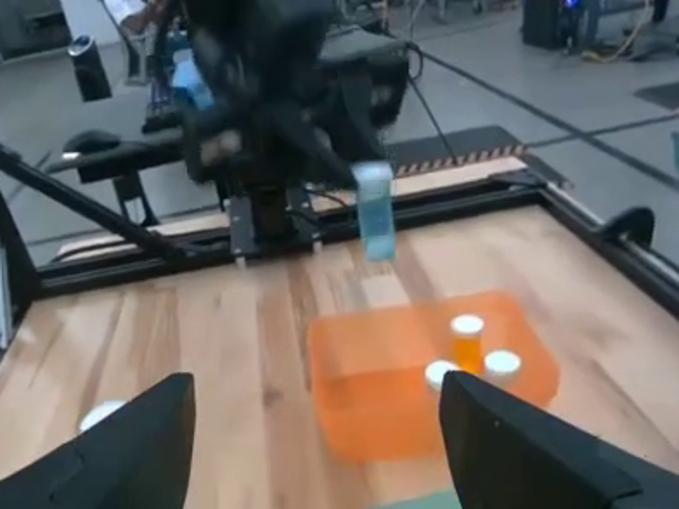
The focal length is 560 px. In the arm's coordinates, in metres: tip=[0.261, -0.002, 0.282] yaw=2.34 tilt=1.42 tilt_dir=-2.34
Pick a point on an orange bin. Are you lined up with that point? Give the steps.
Orange bin: at (373, 347)
Spot straight below the gripper: below the picture
Gap right in the picture ≈ 0.048 m
Gap up in the picture ≈ 0.369 m
Picture right, in the arm's axes = (cos(yaw), sin(yaw)) = (cos(2.34), sin(2.34)) = (-0.696, 0.718)
Picture up, in the arm's axes = (-sin(yaw), cos(yaw)) = (-0.718, -0.696)
Move = gap right × picture right + gap up × picture up = 0.048 × (-0.696, 0.718) + 0.369 × (-0.718, -0.696) = (-0.298, -0.222) m
Target = tip + move = (0.261, -0.002) + (-0.298, -0.222) = (-0.037, -0.224) m
Length of the move = √((-0.298)² + (-0.222)²) = 0.372 m
Lined up (within 0.02 m)? 0.372 ≥ 0.02, so no
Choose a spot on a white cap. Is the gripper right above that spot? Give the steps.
White cap: at (466, 324)
Spot straight below the gripper: below the picture
Gap right in the picture ≈ 0.126 m
Gap up in the picture ≈ 0.329 m
Picture right, in the arm's axes = (cos(yaw), sin(yaw)) = (cos(2.34), sin(2.34)) = (-0.696, 0.718)
Picture up, in the arm's axes = (-sin(yaw), cos(yaw)) = (-0.718, -0.696)
Move = gap right × picture right + gap up × picture up = 0.126 × (-0.696, 0.718) + 0.329 × (-0.718, -0.696) = (-0.324, -0.139) m
Target = tip + move = (0.261, -0.002) + (-0.324, -0.139) = (-0.063, -0.141) m
Length of the move = √((-0.324)² + (-0.139)²) = 0.353 m
Lined up (within 0.02 m)? 0.353 ≥ 0.02, so no
